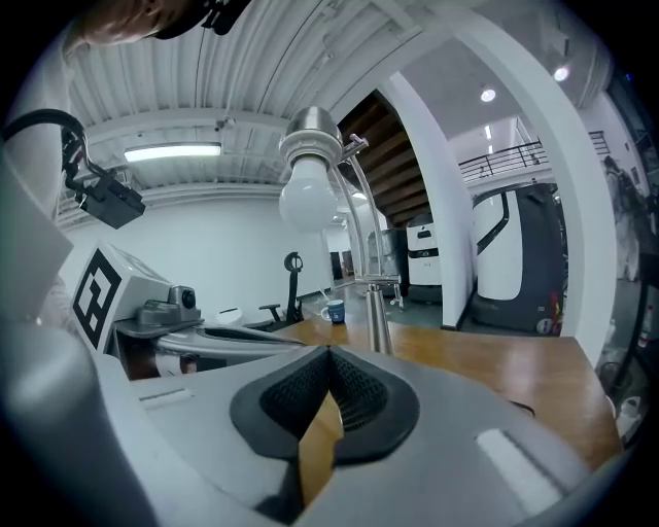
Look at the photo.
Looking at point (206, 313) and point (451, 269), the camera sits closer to point (451, 269).
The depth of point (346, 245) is 4.32 meters.
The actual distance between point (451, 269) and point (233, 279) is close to 3.05 meters.
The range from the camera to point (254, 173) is 2.50 meters.
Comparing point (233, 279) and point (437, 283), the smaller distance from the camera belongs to point (437, 283).
